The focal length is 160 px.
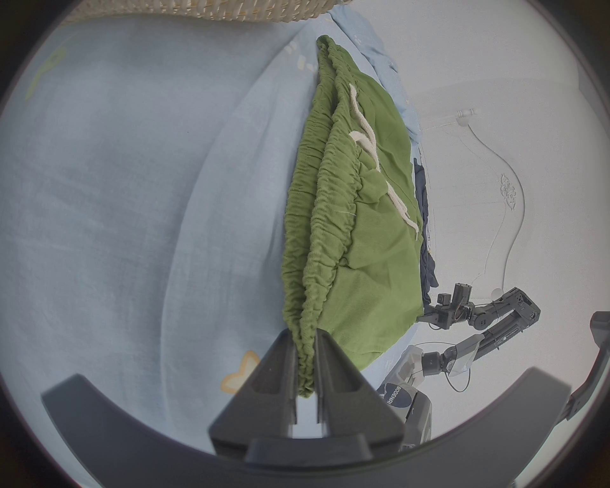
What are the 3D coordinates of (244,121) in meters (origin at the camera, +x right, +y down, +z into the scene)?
(-0.033, -0.067, 0.073)

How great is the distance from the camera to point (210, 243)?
64 millimetres

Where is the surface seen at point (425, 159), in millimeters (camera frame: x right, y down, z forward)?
(863, -606, 934)

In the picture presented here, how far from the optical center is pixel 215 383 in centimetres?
5.8

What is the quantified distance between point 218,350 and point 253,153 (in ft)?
0.33

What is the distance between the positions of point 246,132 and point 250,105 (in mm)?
21

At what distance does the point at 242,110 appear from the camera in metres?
0.07

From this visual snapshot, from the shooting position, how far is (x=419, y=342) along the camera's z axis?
74.3cm

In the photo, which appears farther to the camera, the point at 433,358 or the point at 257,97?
the point at 433,358

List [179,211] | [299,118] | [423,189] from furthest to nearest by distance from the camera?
1. [423,189]
2. [299,118]
3. [179,211]

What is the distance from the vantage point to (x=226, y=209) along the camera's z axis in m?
0.07

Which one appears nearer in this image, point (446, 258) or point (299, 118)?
point (299, 118)

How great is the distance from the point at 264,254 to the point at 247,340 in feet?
0.15

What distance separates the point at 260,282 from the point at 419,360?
0.65m

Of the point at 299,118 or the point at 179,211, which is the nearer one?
the point at 179,211

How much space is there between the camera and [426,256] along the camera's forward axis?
53.4 cm

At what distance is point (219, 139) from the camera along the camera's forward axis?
65 millimetres

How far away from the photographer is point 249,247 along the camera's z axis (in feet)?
0.26

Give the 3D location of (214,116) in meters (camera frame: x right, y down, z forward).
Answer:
(-0.044, -0.063, 0.062)

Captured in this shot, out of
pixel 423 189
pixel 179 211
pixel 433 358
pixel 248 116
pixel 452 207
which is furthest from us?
pixel 452 207

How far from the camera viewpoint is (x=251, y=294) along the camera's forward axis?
7.7cm

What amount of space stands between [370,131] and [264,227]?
13.8 cm
